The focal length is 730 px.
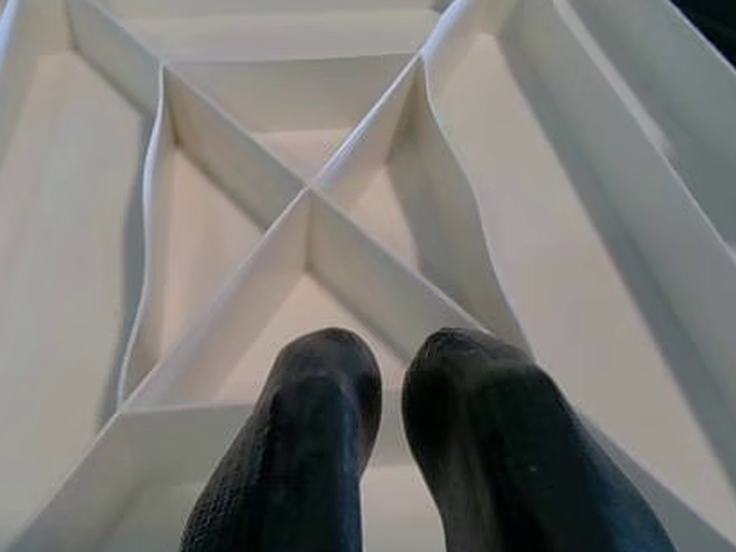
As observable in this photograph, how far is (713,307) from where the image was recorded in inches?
8.47

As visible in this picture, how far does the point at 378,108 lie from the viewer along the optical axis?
25.1 cm

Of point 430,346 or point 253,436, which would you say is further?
point 430,346

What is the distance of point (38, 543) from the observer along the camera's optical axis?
0.493 feet

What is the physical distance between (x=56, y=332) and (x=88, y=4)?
0.164 m

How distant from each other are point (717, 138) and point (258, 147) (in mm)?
170

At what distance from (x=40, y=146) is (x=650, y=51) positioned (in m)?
0.243

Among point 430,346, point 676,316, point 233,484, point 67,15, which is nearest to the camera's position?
point 233,484

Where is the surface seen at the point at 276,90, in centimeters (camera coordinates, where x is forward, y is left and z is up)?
(27.3, 3.4, 6.9)

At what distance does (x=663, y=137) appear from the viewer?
0.285m

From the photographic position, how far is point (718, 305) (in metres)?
0.214

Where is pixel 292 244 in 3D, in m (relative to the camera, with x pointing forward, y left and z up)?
(0.219, 0.022, 0.009)

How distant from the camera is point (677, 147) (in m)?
0.280

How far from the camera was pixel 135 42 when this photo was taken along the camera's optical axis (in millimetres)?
276

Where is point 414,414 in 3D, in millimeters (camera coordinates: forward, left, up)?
(94, -6, -18)

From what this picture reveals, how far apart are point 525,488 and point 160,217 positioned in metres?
0.183

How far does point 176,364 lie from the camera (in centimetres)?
17.9

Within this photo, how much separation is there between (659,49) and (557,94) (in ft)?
0.141

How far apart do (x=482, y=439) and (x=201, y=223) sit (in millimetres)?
177

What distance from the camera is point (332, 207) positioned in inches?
8.59

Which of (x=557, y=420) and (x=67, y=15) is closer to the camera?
(x=557, y=420)

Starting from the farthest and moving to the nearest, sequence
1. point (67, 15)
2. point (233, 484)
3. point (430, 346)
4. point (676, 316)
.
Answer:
point (67, 15) > point (676, 316) > point (430, 346) > point (233, 484)

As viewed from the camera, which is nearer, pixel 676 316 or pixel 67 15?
pixel 676 316
